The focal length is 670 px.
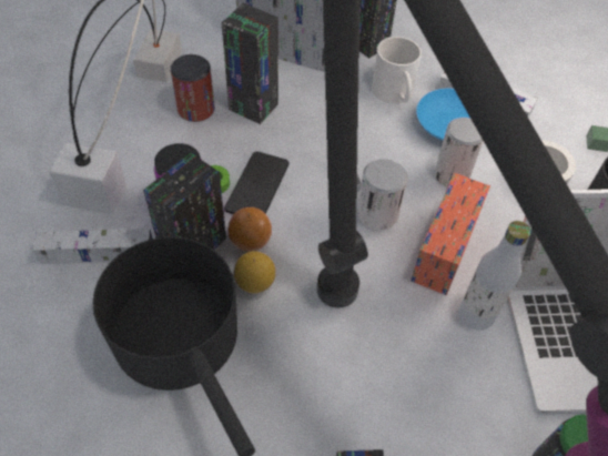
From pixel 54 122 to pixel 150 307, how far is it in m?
0.467

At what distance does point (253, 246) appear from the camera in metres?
1.095

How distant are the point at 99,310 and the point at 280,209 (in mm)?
372

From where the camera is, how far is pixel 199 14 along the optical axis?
1.501 meters

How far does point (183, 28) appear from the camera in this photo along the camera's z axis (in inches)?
57.95

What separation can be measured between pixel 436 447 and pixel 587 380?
0.849ft

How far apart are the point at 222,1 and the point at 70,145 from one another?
0.582 meters

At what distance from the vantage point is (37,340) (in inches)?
40.30

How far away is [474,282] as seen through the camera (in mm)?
989

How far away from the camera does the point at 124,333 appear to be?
1.030 meters

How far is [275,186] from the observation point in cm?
120.6

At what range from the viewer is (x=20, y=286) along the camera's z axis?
3.536ft

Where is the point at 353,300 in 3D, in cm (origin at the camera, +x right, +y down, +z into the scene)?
(7.9, 11.6, 106.7)

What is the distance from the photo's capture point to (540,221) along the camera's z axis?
51.9cm

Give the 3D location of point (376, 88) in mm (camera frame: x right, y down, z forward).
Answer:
(146, -280, 1348)

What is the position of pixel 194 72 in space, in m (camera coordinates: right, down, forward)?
(-0.198, -0.282, 1.227)

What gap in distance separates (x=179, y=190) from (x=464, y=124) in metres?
0.504
